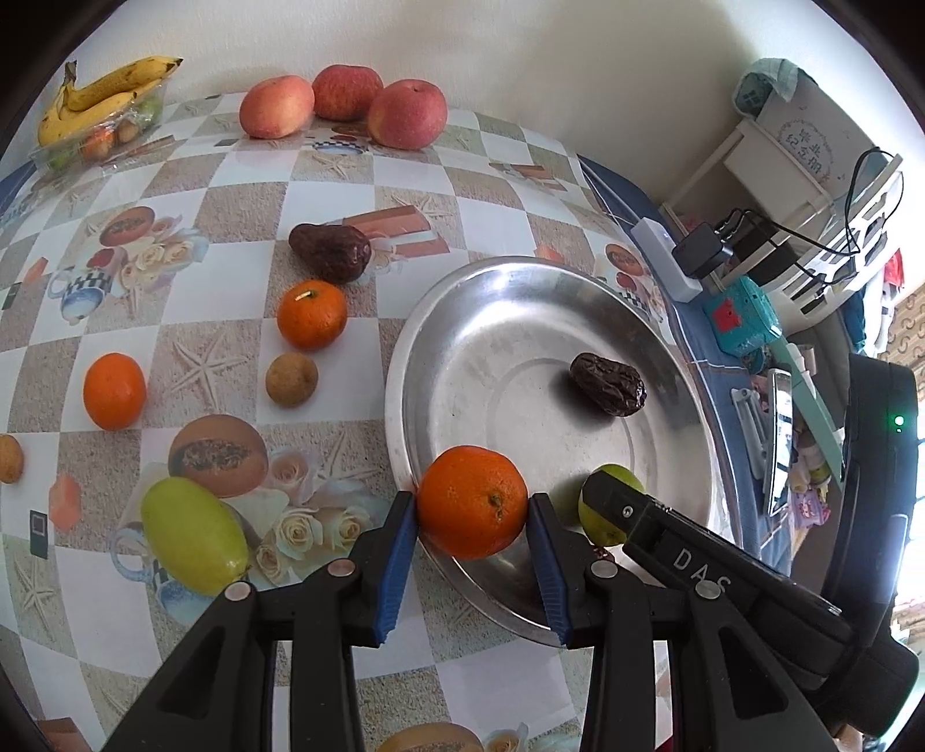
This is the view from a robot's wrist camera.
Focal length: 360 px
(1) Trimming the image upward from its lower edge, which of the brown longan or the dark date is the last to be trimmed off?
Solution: the dark date
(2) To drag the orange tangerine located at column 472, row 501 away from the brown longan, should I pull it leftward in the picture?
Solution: no
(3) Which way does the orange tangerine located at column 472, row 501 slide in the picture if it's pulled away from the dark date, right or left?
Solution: right
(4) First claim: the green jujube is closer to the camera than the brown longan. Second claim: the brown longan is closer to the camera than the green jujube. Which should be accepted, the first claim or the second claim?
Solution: the first claim
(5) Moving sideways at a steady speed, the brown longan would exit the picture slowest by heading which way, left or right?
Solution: right
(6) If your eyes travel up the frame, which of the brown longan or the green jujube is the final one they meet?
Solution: the brown longan
